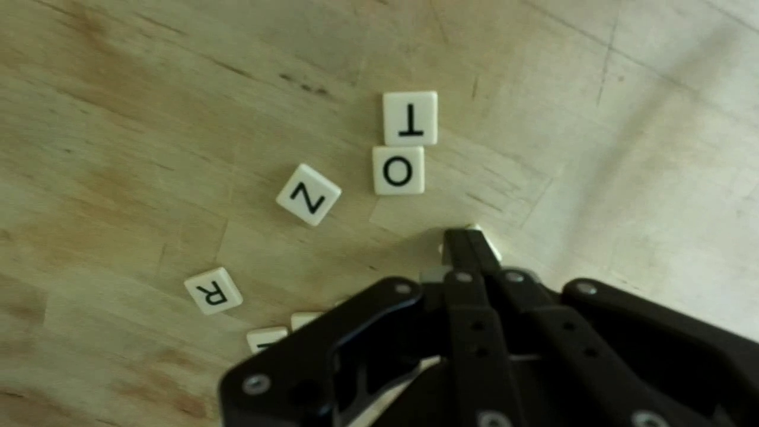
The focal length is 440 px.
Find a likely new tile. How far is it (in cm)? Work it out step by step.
Pixel: (309, 194)
Edge pixels: (288, 181), (330, 209)
Size in the image = sqrt((330 - 288)^2 + (209 - 181)^2) = 50 px
Actual size ≈ 1.9 cm
Distance = focal length * actual size / size in the image = 440 * 1.9 / 50 = 16.7 cm
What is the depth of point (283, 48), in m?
0.149
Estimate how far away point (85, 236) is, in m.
0.182
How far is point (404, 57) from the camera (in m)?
0.148
